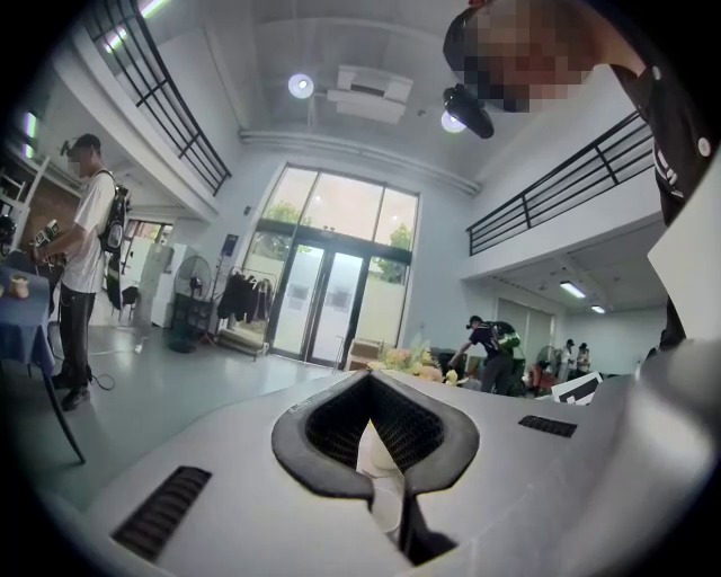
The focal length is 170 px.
Along the camera's viewing axis, the point at (429, 333) is 10.4 ft out.
Along the camera's viewing axis, the point at (216, 283) is 8.5 ft out.
Along the camera's viewing axis, the point at (411, 159) is 10.4 ft out.
Along the camera's viewing axis, the point at (317, 139) is 9.6 ft out.
Along the camera's viewing axis, the point at (257, 389) is 5.2 ft out.
